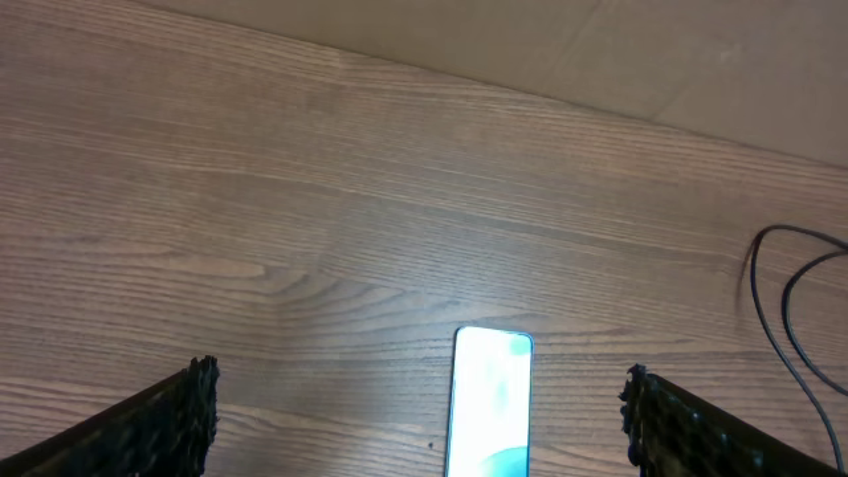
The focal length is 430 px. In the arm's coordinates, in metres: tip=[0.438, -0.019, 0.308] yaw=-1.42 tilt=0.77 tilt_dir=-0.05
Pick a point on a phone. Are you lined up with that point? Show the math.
Phone: at (493, 351)
Where the gripper would land, going straight down: (357, 375)
Error right in the picture ≈ 0.125 m
Error up in the picture ≈ 0.023 m
Picture right, in the arm's axes = (cos(yaw), sin(yaw)) = (cos(-1.42), sin(-1.42)) = (0.150, -0.989)
Picture up, in the arm's axes = (-sin(yaw), cos(yaw)) = (0.989, 0.150)
Move = error right × picture right + error up × picture up = 0.125 × (0.150, -0.989) + 0.023 × (0.989, 0.150) = (0.041, -0.120) m
Target = tip + move = (0.438, -0.019) + (0.041, -0.120) = (0.479, -0.139) m
Distance to move = √(0.041² + (-0.120)²) = 0.127 m
Lined up (within 0.02 m)? 0.127 ≥ 0.02, so no
